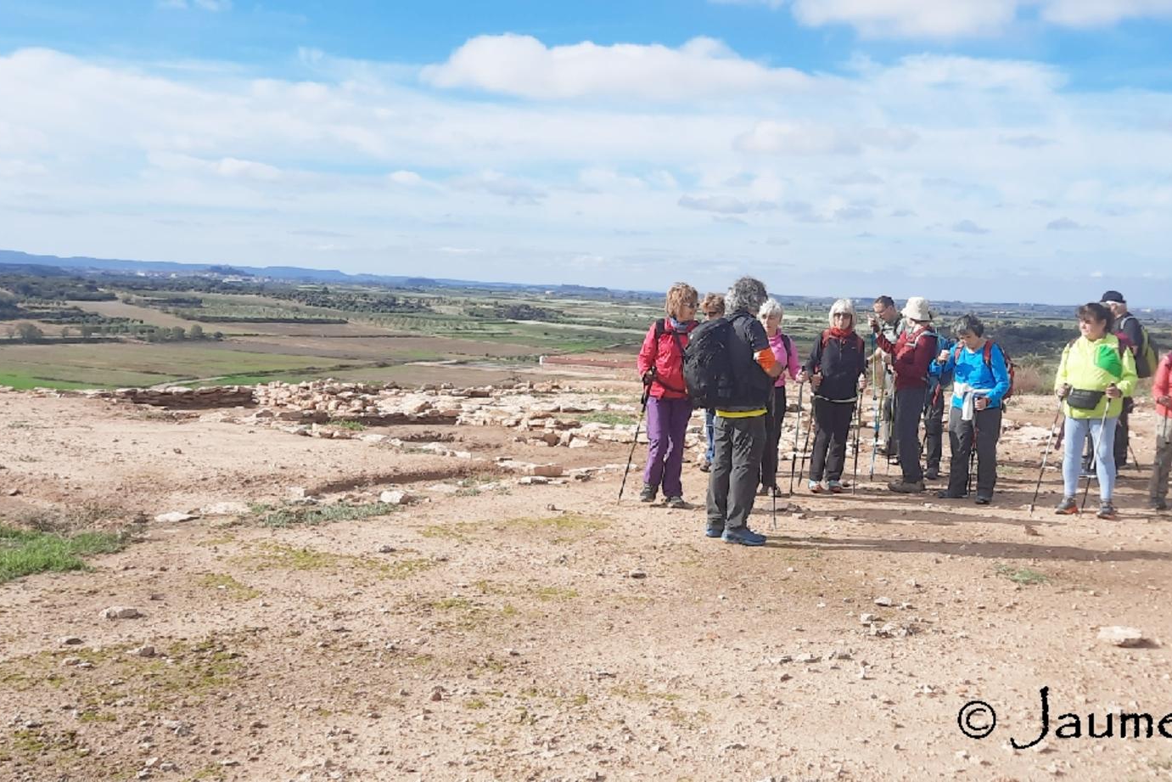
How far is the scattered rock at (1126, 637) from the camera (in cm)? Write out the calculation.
Edge pixels: (1096, 636), (1156, 642)
Actual size ~ 36.2 cm
Size in pixels = sqrt((1156 - 1096)**2 + (642 - 636)**2) = 60 px
Focal length ~ 1010 px
Depth = focal length * actual size / size in pixels = 1010 * 36.2 / 60 = 609.4 cm
